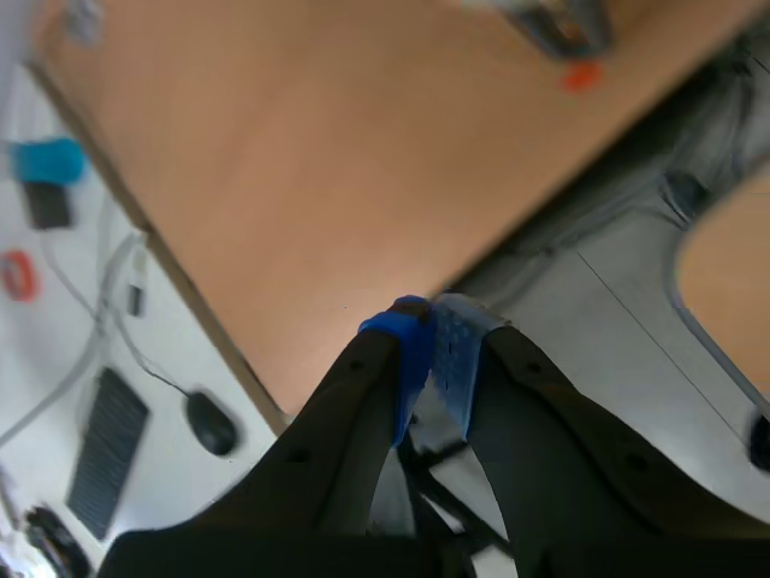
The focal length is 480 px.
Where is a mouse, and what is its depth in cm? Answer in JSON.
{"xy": [212, 428], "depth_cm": 62.1}
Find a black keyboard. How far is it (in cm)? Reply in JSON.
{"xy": [118, 416], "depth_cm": 76.1}
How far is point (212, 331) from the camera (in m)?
0.616
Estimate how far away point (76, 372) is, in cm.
82.5
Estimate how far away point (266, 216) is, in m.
0.530
